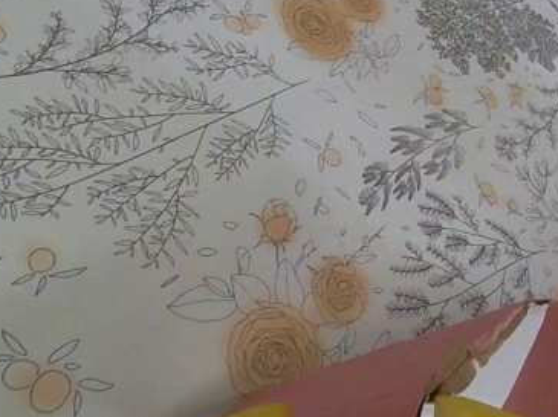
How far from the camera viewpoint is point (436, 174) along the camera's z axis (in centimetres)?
30.6

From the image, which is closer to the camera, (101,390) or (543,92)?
(101,390)

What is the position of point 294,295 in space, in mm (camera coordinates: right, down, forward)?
(7, 35, 242)

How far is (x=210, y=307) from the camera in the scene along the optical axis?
225mm

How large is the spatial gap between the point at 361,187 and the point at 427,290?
5.8 centimetres

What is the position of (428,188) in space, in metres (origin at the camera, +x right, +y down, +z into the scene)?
(0.077, -0.010, 0.300)

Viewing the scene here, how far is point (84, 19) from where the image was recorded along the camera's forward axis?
0.249 metres

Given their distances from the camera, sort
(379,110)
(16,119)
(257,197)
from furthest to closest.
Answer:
(379,110) > (257,197) > (16,119)

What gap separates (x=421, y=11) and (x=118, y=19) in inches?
7.35

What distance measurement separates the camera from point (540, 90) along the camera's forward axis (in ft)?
1.258

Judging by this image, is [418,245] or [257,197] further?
[418,245]

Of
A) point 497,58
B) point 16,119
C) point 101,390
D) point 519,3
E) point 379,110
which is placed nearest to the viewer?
point 101,390

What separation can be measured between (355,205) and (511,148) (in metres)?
0.129

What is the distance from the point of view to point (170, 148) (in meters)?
0.243

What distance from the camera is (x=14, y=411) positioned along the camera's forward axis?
18.6cm

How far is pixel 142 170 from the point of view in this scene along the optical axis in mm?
235

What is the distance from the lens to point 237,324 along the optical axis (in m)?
0.226

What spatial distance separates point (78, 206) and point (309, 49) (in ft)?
0.466

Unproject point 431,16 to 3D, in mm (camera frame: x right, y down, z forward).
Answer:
(94, -119, 359)

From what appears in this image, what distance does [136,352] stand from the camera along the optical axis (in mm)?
207

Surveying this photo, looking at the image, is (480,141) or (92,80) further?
(480,141)

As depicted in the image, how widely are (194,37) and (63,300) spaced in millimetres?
130

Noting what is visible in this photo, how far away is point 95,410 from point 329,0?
0.762 ft
